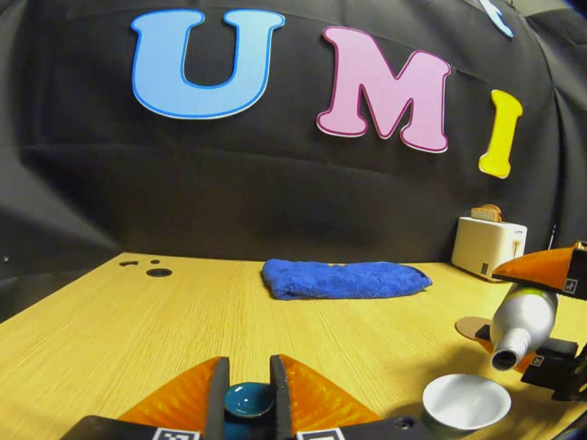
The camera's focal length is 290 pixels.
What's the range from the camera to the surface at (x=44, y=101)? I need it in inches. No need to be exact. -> Looks like 16 inches.
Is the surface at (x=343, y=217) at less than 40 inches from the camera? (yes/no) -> Yes
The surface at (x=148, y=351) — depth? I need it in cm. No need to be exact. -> The camera is 25 centimetres from the surface at (x=148, y=351).
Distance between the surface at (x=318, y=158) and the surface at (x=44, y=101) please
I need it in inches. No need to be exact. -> It's about 27 inches.
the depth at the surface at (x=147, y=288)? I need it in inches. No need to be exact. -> 17 inches.
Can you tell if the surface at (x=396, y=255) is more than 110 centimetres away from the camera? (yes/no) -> No
